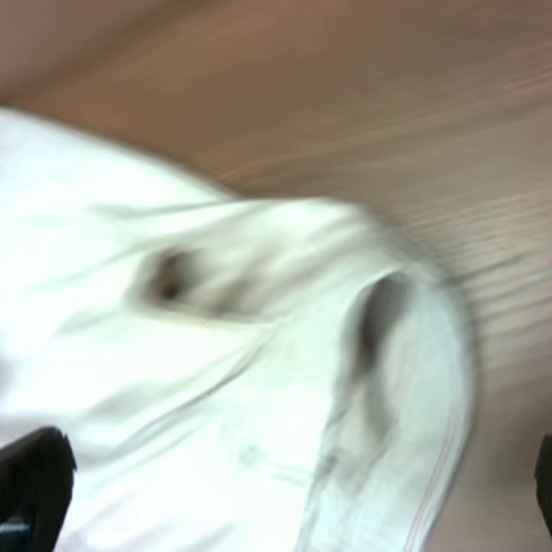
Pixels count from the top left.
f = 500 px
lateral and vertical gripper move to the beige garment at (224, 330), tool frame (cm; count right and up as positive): -5.6, -10.6
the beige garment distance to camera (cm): 34.2
